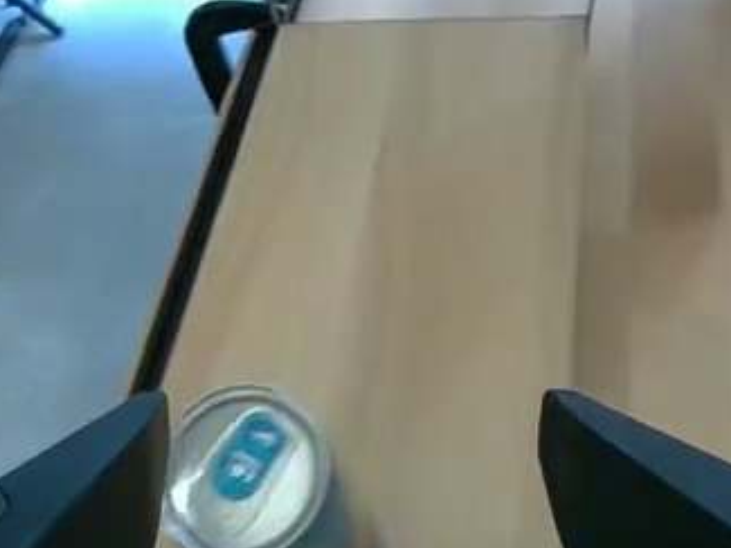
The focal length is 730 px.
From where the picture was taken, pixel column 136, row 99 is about 70.0 inches away.
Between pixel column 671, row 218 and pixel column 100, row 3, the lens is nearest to pixel column 671, row 218.
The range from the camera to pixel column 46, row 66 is 75.0 inches.
